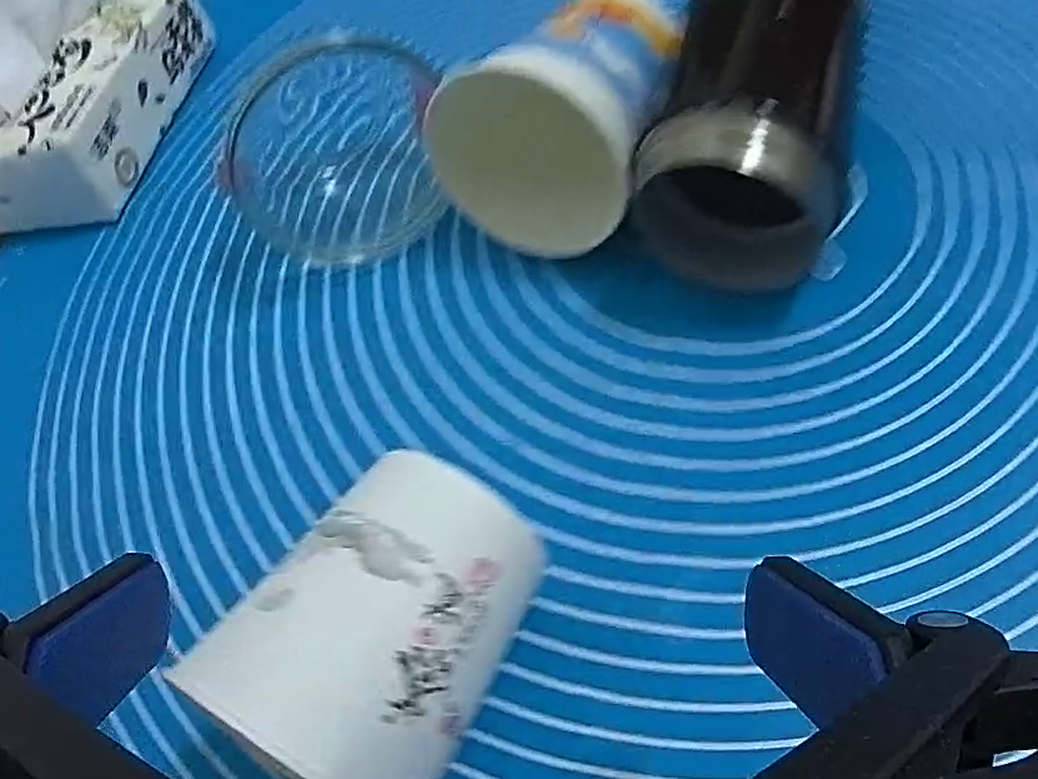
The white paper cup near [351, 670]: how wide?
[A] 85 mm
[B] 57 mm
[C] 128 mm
B
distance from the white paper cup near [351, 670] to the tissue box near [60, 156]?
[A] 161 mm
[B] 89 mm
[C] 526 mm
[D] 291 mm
D
